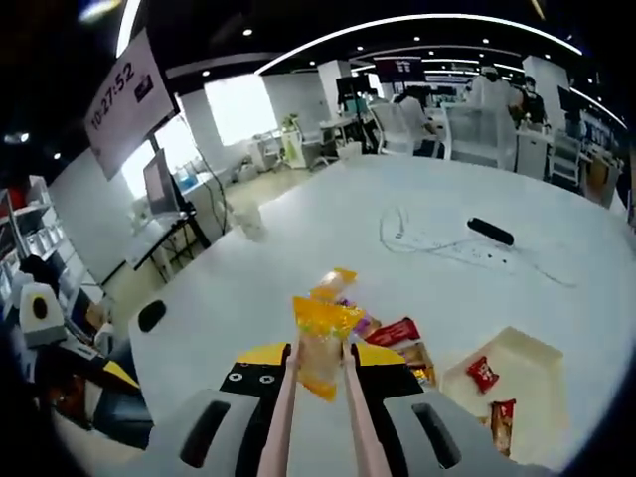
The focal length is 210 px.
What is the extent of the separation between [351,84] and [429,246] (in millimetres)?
3787

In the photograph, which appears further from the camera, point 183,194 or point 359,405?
point 183,194

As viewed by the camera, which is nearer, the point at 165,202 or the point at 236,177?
the point at 165,202

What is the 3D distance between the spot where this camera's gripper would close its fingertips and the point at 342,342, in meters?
0.01

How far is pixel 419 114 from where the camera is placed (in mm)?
1473

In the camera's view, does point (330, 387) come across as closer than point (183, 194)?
Yes

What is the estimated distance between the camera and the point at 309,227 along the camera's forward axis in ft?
1.77

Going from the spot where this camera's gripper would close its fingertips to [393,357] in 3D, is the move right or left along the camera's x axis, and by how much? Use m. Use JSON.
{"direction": "right", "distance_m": 0.023}

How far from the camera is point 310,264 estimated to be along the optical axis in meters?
0.42

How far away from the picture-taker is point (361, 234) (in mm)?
462

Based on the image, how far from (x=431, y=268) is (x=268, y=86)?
5791 mm

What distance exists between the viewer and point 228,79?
3364 mm

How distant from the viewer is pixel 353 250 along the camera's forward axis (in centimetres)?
42.4

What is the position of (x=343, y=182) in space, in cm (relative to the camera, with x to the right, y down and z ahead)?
(7.8, -23.0, 73.3)

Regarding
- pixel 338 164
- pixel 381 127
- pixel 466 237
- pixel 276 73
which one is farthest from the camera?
pixel 276 73

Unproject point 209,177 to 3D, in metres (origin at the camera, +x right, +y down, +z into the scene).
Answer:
(-1.168, -0.715, 1.889)

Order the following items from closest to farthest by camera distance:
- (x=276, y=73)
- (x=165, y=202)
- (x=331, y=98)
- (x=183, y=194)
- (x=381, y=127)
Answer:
(x=165, y=202)
(x=183, y=194)
(x=381, y=127)
(x=276, y=73)
(x=331, y=98)

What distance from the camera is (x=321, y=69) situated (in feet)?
14.78

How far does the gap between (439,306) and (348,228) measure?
28.3 centimetres

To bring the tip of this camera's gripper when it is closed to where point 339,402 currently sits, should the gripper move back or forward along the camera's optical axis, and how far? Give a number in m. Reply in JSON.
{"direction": "forward", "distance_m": 0.076}

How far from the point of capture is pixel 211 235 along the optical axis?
6.612 ft

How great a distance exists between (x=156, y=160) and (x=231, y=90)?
4689mm

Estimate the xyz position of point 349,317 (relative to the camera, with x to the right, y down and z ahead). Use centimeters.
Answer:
(1.7, 4.4, 12.4)

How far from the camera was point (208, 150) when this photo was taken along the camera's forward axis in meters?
3.70

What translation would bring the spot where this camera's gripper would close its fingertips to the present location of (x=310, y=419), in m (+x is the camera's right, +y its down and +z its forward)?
(-0.025, 0.154, 0.063)

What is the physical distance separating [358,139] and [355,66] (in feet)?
11.29

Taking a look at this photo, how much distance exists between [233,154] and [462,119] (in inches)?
175.14
